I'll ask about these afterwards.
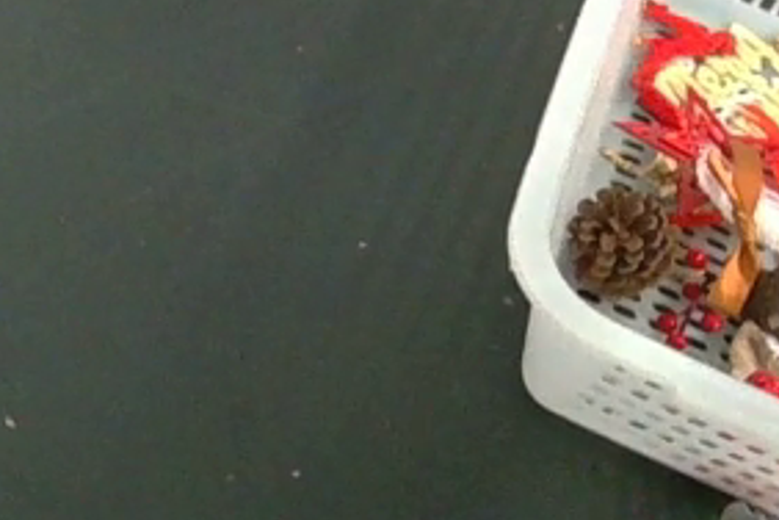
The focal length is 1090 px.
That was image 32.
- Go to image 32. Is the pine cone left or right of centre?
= right
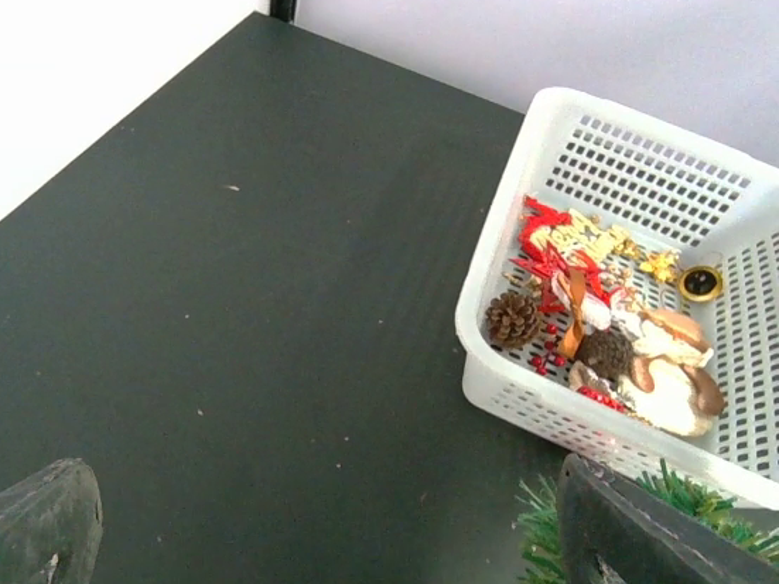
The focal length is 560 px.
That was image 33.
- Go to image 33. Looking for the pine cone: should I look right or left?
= right
